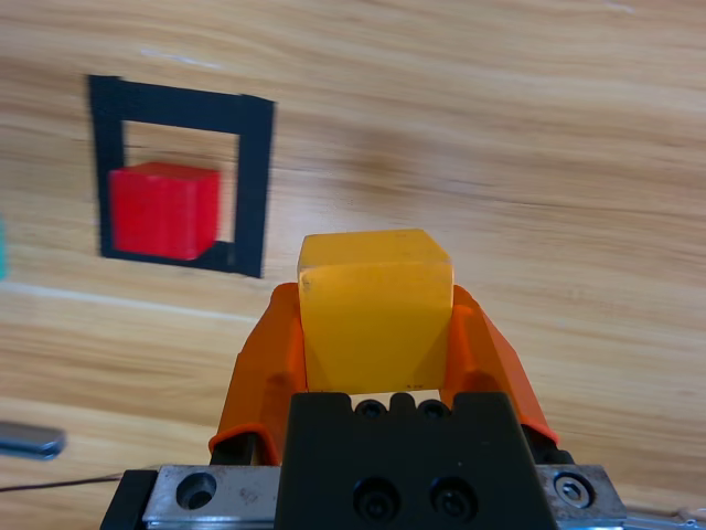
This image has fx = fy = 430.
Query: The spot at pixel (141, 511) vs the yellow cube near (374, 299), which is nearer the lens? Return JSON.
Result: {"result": "spot at pixel (141, 511)"}
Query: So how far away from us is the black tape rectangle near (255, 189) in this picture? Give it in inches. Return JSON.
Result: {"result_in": 9.6}
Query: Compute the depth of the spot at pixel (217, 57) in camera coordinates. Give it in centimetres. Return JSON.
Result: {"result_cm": 22.2}
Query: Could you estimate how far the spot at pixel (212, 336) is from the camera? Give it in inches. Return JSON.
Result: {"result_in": 11.0}
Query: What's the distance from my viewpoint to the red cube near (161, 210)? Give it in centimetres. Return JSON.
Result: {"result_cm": 21.0}
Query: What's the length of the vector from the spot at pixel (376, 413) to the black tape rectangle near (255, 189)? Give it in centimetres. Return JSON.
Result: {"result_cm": 19.0}
